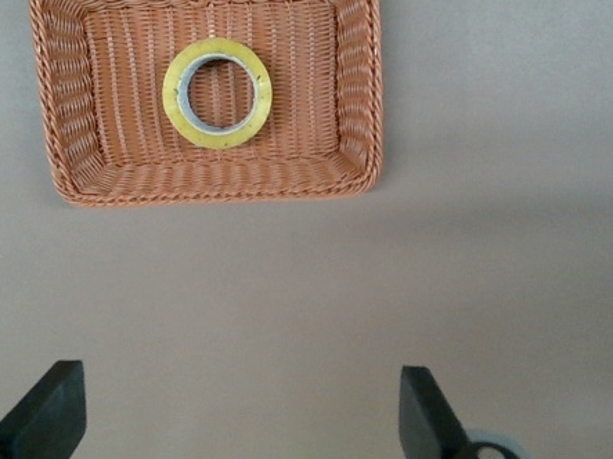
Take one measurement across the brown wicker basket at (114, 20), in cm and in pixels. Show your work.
Real size ≈ 34.4 cm
Endpoints: (39, 85), (379, 71)
Size in pixels = √((379 - 39)² + (85 - 71)²) = 340 px
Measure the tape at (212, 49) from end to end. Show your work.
Real size ≈ 11.2 cm
Endpoints: (186, 47), (247, 139)
Size in pixels = √((247 - 186)² + (139 - 47)²) = 110 px
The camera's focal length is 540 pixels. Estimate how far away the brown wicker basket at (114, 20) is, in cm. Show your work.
Distance = focal length · real size / size in pixels = 540 · 34.4 / 340 = 54.6 cm
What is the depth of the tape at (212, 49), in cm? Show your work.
Distance = focal length · real size / size in pixels = 540 · 11.2 / 110 = 55.0 cm
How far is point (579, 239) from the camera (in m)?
0.644
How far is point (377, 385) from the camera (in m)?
0.674
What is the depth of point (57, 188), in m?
0.561
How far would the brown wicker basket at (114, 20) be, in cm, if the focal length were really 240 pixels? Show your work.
Distance = focal length · real size / size in pixels = 240 · 34.4 / 340 = 24.3 cm
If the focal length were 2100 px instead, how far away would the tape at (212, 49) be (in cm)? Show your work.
Distance = focal length · real size / size in pixels = 2100 · 11.2 / 110 = 213.8 cm
